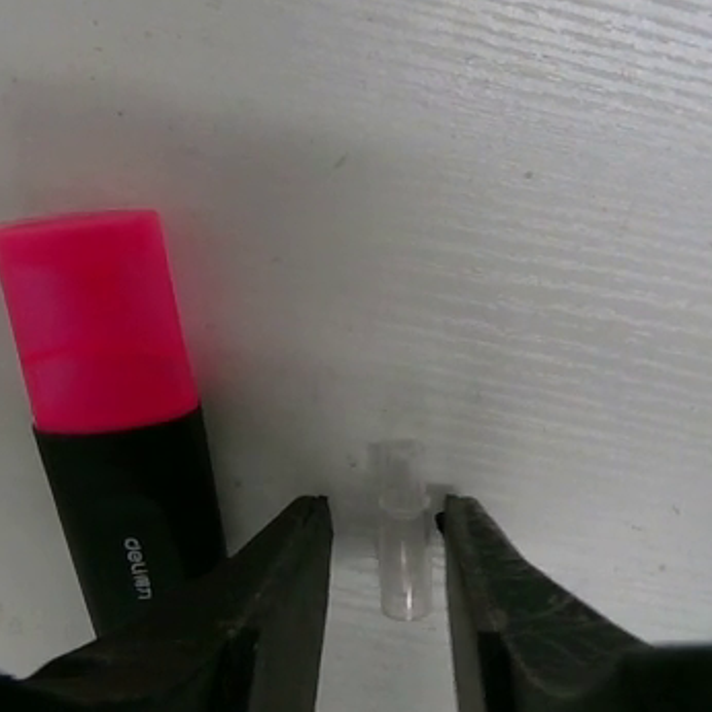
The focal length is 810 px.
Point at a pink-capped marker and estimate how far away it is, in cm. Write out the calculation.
Location: (85, 276)
Endpoints: (36, 431), (196, 393)
Apparent size = √((196 − 36)² + (431 − 393)²) = 164 px
Physical size ≈ 2.6 cm
Depth = focal length × physical size ÷ apparent size = 810 × 2.6 ÷ 164 = 12.8 cm
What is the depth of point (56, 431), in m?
0.128
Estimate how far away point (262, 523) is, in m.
0.151
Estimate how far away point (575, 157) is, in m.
0.132
